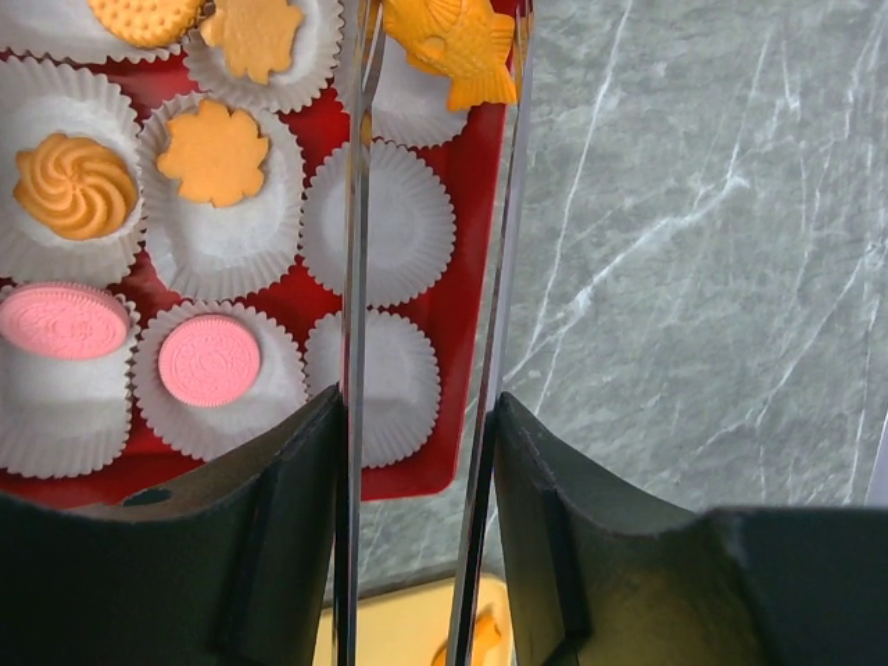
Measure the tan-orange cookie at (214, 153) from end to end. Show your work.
True size: about 3.9 cm
Edges: (201, 201), (227, 109)
Apparent size = sqrt((227 - 201)^2 + (201 - 109)^2) = 96 px
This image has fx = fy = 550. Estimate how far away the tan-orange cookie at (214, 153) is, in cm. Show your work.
Depth = focal length * true size / apparent size = 550 * 3.9 / 96 = 22.3 cm
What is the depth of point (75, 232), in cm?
22.0
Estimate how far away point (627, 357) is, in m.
0.367
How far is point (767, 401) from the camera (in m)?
0.437
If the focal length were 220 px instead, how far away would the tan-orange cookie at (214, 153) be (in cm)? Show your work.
Depth = focal length * true size / apparent size = 220 * 3.9 / 96 = 8.9 cm
